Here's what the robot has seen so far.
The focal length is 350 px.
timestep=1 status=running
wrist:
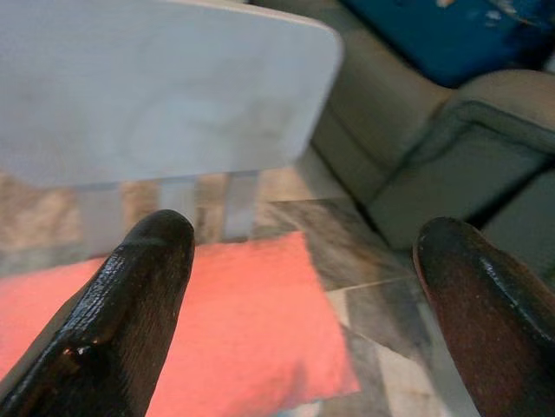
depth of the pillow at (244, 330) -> 40.8 centimetres
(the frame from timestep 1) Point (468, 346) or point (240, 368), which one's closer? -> point (468, 346)
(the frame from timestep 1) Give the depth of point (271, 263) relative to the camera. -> 48.2 centimetres
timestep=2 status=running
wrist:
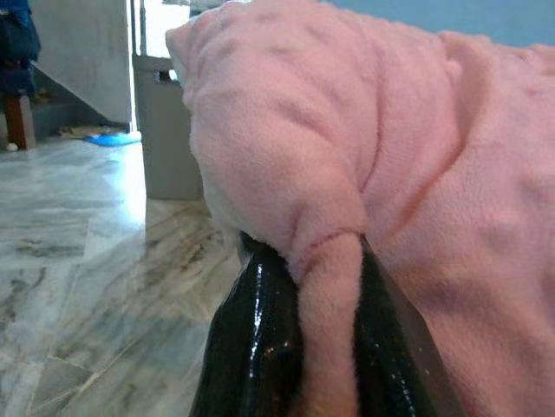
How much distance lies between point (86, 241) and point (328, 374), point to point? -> 114.3 centimetres
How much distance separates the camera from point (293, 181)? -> 6.9 centimetres
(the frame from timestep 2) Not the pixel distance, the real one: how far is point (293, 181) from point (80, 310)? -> 86.1 centimetres
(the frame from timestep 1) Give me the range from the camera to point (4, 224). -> 80.9 centimetres
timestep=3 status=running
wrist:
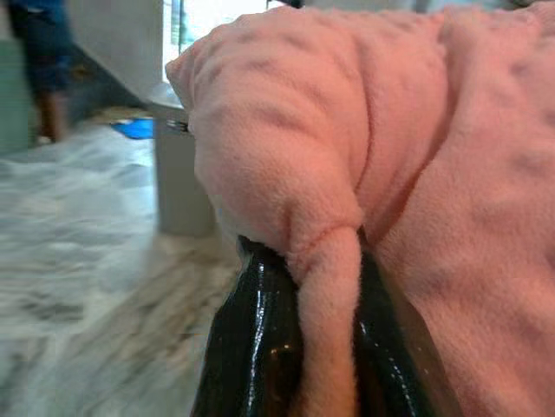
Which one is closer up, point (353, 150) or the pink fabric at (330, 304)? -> the pink fabric at (330, 304)
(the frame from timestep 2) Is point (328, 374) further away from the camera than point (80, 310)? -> no
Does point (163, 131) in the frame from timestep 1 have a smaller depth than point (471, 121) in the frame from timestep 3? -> no
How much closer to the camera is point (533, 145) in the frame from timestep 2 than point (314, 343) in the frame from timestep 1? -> 33.7 centimetres
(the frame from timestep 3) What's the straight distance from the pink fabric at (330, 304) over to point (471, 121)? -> 7.6 centimetres
